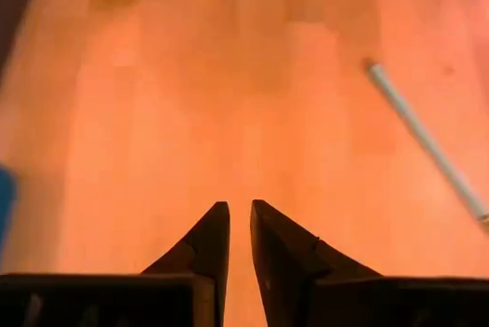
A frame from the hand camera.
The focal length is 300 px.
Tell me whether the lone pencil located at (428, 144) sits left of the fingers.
No.

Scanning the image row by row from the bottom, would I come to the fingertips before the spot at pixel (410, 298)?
No.

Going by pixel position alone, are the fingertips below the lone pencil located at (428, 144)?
Yes.

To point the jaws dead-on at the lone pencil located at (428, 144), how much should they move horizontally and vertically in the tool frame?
0.189 m to the right; 0.021 m down.

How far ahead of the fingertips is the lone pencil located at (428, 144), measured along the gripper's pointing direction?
0.160 m.

